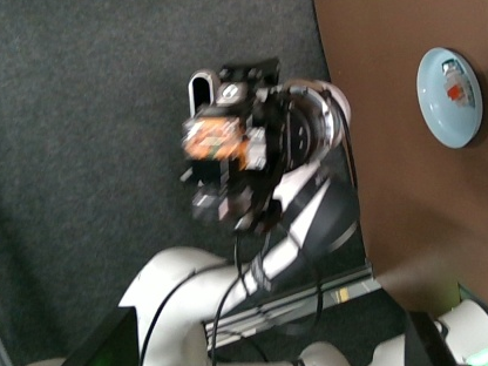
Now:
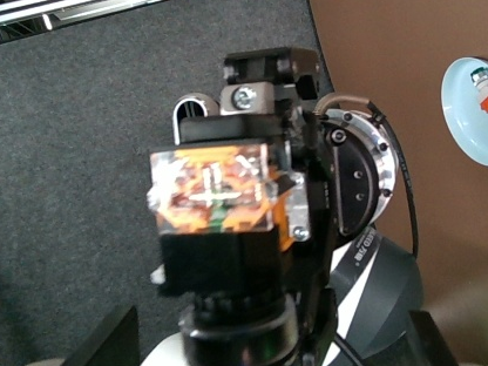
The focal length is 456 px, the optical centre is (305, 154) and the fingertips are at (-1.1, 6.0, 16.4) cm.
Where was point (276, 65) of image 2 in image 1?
[248, 73]
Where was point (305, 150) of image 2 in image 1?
[264, 118]
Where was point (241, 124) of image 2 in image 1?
[227, 109]
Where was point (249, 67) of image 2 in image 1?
[234, 73]
